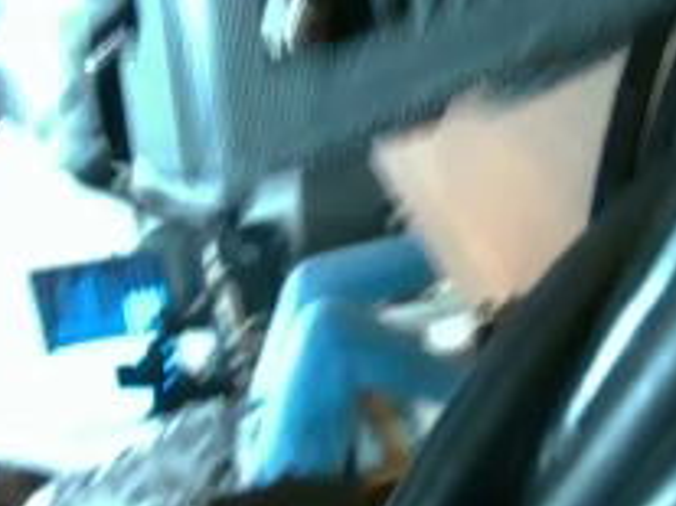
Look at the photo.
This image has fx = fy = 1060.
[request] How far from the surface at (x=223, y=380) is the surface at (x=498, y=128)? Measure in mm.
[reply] 2373mm
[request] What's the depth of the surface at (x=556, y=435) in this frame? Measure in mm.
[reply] 77mm
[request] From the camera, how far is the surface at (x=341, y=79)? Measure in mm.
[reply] 120mm
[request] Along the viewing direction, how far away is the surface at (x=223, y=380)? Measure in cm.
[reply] 283.4cm
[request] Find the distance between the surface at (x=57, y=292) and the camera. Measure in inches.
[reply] 134.4in
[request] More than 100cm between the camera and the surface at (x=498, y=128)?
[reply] no
